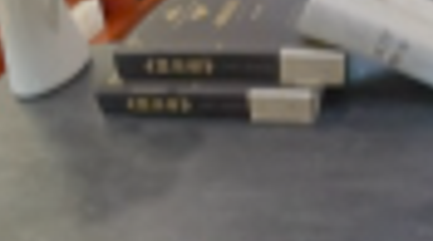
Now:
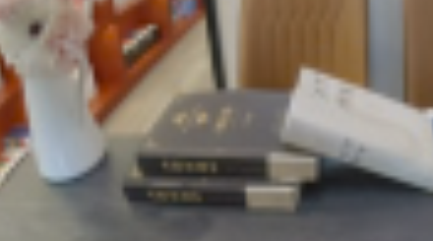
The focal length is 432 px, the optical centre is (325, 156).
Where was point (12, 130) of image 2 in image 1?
hidden
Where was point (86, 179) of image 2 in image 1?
[60, 92]
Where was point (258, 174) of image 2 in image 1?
[266, 75]
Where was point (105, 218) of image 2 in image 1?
[74, 135]
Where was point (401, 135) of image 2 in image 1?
out of view
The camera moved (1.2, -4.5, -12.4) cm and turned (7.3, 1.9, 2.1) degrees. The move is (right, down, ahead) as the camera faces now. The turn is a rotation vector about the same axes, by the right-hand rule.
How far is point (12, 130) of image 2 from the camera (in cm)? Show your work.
Match in image 1: hidden, so can't triangulate
Estimated depth ≈ 177.3 cm
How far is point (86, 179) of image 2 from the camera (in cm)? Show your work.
Match in image 1: (60, 92)
Lens distortion: too large to triangulate
Estimated depth ≈ 58.9 cm
